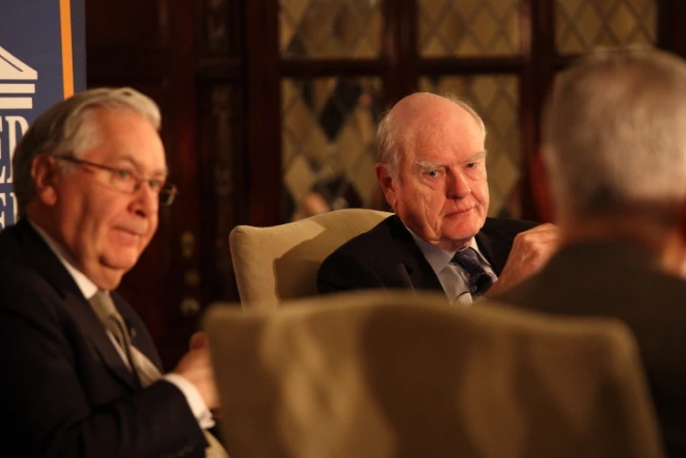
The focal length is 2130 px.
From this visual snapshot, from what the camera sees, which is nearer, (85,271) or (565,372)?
(565,372)

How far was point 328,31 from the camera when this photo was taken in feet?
29.9

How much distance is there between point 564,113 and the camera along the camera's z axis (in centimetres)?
219

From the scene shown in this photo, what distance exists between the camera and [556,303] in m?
2.05

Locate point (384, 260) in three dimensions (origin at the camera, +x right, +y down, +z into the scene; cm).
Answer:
(9, 7, 468)

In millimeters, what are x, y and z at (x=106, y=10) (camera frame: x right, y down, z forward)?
(-936, -862, 8448)

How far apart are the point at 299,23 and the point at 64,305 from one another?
6053 millimetres

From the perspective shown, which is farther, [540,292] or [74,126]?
[74,126]

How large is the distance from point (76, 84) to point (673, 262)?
4.40 meters

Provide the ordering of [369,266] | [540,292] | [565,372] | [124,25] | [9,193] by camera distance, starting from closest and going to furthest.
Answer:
[565,372] < [540,292] < [369,266] < [9,193] < [124,25]

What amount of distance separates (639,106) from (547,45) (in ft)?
23.7

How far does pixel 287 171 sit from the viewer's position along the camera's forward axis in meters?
9.12

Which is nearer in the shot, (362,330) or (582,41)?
(362,330)

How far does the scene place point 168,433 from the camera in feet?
9.78

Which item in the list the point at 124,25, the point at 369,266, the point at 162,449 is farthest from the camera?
the point at 124,25

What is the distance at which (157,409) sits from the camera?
298 cm

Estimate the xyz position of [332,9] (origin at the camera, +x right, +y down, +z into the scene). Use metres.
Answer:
(-0.04, -0.93, 9.08)

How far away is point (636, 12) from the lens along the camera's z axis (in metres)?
9.47

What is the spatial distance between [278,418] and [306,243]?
279 centimetres

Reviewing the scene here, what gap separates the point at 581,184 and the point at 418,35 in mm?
7085

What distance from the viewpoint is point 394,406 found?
192 centimetres

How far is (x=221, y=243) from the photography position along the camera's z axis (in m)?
8.91

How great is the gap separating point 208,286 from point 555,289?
270 inches
